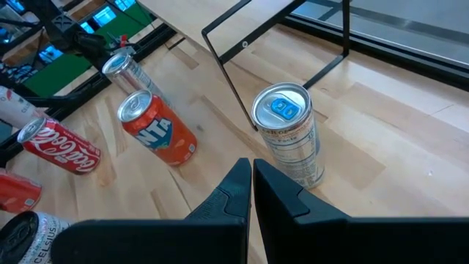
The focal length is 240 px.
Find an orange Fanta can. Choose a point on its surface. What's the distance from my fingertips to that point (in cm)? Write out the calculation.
Where the fingertips would meet: at (256, 170), depth: about 10.9 cm
Orange Fanta can: at (152, 123), depth: about 31.1 cm
Ahead = object depth - fingertip depth = 31.1 - 10.9 = 20.2 cm
Right of the fingertips: about -11.6 cm
Down from the fingertips: about -2.7 cm
Distance = sqrt(ahead^2 + right^2 + down^2) = sqrt(20.2^2 + (-11.6)^2 + (-2.7)^2) = 23.4 cm
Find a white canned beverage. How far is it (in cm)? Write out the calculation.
Position in the image: (282, 107)
Edge pixels: (265, 142), (316, 131)
Span in the image = sqrt((316 - 265)^2 + (142 - 131)^2) = 52 px
Actual span: about 4.6 cm
Distance from the camera = focal length * actual span / span in the image = 240 * 4.6 / 52 = 21.2 cm
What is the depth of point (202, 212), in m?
0.061
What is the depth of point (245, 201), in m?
0.067
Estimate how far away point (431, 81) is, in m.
0.308
